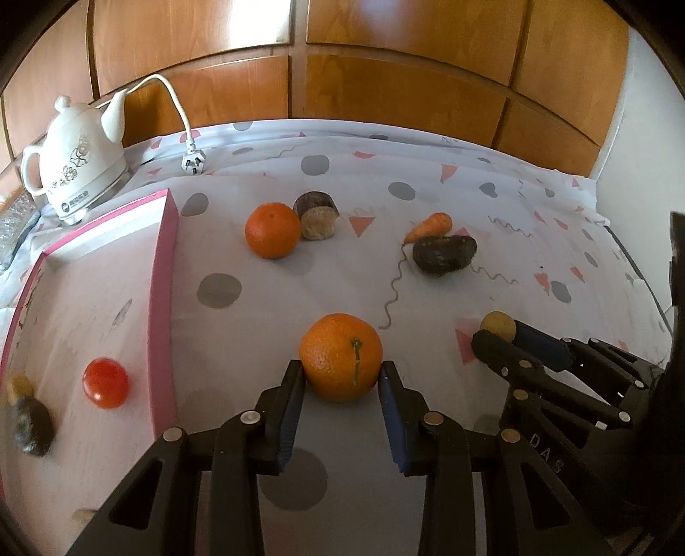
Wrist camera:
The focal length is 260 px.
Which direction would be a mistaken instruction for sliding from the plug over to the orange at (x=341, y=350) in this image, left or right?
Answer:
Left.
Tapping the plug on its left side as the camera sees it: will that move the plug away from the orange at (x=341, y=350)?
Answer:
No.
